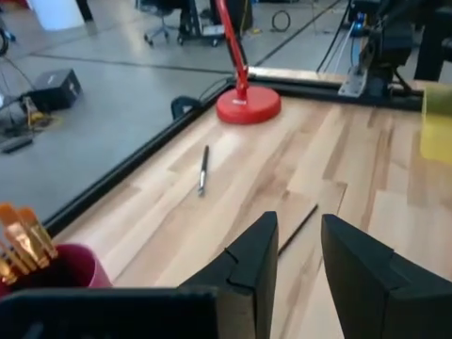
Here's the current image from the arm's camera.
Question: If you stood in front of the camera looking at it, would the pink cup at (75,255) be on your left?
[a] no
[b] yes
Answer: a

Question: Turning the camera which way, right or left, would fail to move the orange-tipped brush at (4,212) toward the centre of the frame?
[a] right
[b] left
Answer: a

Question: Is it untrue that the orange-tipped brush at (4,212) is not right of the pink cup at (75,255)?
[a] no
[b] yes
Answer: a

